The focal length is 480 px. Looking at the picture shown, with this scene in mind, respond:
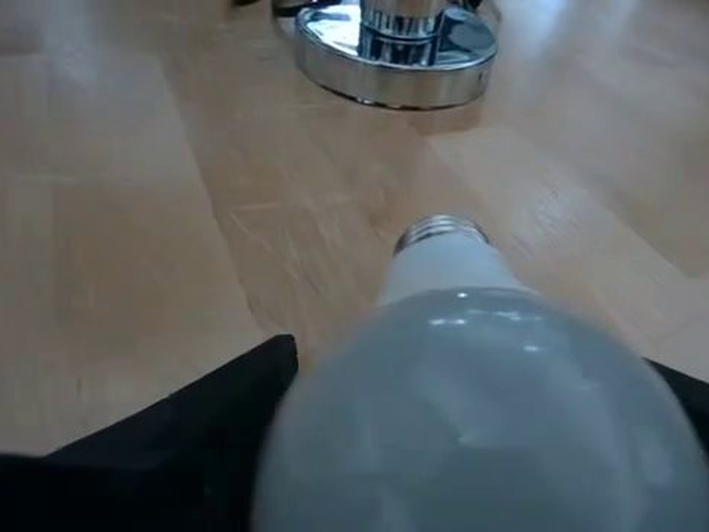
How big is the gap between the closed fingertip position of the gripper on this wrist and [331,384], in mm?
47

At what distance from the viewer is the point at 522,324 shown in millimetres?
64

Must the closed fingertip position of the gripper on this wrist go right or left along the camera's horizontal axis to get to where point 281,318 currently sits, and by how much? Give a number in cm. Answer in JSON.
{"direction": "left", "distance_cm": 3.9}

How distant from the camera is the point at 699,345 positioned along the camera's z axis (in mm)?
128

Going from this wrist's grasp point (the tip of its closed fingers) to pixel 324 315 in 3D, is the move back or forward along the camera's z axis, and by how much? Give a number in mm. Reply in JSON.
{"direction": "forward", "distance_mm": 23}

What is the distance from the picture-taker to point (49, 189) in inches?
6.42

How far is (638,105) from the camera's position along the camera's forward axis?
23.6cm

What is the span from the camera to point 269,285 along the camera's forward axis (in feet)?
0.449

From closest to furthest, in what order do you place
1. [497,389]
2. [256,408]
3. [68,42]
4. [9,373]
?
[497,389] < [256,408] < [9,373] < [68,42]

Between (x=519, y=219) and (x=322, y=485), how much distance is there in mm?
128

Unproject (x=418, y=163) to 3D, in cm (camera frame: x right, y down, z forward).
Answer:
(2.5, -4.0, 18.6)

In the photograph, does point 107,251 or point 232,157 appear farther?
point 232,157

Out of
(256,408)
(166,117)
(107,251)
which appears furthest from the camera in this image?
(166,117)

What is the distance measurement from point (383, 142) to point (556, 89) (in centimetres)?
11.4

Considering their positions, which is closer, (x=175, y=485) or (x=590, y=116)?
(x=175, y=485)

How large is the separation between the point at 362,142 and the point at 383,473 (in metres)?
0.156

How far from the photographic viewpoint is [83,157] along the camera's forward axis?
177 mm

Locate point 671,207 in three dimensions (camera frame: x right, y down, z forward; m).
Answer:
(0.122, -0.022, 0.174)

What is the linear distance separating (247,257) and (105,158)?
7.4 centimetres

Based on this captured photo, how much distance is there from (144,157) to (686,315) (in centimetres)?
18.8

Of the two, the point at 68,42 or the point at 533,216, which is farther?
the point at 68,42

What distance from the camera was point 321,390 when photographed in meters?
0.068

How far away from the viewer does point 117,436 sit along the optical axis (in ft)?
0.212

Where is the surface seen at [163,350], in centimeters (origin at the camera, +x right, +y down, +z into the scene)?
(-4.6, 2.1, 12.1)

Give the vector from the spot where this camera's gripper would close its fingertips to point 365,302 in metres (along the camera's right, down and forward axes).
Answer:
(-0.016, -0.009, 0.027)

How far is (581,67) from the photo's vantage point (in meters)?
0.268
